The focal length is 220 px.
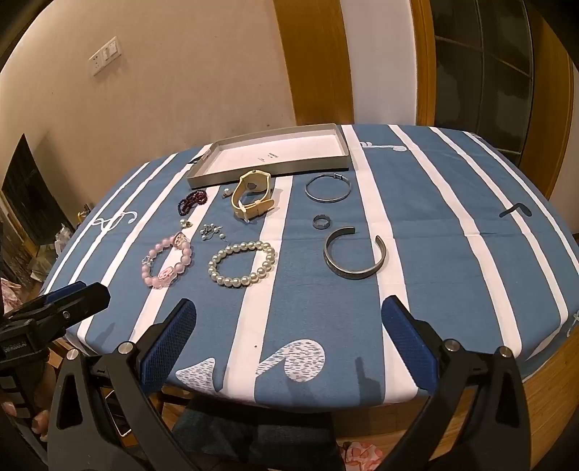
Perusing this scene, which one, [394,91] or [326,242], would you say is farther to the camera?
[394,91]

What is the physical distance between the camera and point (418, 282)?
19.5 centimetres

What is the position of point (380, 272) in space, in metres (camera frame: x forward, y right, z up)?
(0.213, 0.093, -0.037)

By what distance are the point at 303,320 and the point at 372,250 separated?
4.25 inches

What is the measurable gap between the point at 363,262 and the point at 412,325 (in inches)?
5.91

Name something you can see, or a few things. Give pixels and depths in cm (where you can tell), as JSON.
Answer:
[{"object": "white switch plate", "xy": [106, 55]}, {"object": "blue cloth", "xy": [415, 225], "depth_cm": 24.9}, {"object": "counter", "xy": [446, 266], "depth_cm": 19.9}, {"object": "wood-framed door", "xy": [485, 73]}, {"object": "beige wall", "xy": [180, 90], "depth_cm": 51.5}]

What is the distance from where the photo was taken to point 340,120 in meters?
0.556

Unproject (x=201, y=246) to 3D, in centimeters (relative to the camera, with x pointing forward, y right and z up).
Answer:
(28.3, -11.7, -1.5)

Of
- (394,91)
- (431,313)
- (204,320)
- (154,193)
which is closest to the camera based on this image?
(431,313)

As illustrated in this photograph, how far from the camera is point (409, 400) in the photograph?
12.6cm

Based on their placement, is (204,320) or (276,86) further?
(276,86)

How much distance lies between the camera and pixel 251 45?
42.4 cm

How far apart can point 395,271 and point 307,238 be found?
109mm

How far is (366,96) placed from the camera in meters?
0.504

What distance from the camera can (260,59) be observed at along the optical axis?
0.456 m

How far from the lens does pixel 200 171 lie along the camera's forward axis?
1.433ft

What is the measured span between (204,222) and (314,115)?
436 millimetres

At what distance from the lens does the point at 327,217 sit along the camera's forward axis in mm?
279
